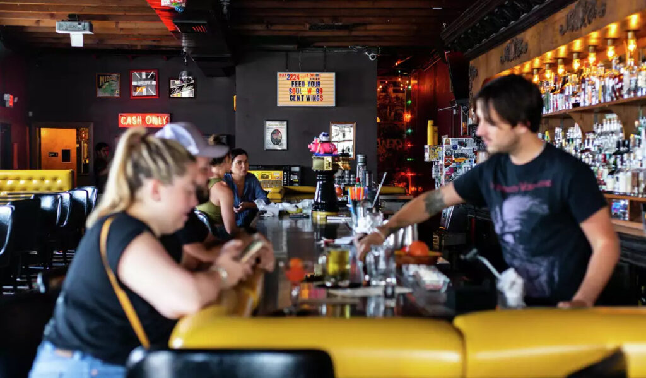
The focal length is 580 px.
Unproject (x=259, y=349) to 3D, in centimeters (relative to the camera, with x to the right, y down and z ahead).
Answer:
(-13, 32, 115)

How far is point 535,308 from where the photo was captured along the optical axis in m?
1.37

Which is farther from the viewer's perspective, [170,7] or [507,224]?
[170,7]

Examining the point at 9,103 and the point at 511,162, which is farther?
the point at 9,103

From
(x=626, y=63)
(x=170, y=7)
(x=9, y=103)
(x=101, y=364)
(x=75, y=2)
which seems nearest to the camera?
(x=101, y=364)

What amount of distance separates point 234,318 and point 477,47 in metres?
6.81

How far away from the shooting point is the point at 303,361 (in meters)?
1.12

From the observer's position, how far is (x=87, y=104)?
42.0 ft

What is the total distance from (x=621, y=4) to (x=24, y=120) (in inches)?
469

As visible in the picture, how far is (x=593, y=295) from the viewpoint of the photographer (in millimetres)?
1889

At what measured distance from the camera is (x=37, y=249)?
6.17m

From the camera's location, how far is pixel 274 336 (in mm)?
1196

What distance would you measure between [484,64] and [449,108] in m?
3.76

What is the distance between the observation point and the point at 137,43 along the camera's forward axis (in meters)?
11.3

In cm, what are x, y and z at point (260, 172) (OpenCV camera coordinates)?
(-116, -30, 1074)

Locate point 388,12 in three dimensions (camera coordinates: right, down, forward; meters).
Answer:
(0.98, -2.65, 8.77)

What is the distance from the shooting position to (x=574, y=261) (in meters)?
2.12

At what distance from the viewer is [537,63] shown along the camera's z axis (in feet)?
19.7

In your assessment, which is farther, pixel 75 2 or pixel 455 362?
pixel 75 2

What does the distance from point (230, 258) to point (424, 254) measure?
996 mm

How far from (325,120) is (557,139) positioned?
604 centimetres

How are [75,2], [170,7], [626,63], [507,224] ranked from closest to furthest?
[507,224] < [626,63] < [170,7] < [75,2]

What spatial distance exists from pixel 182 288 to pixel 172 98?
12079mm
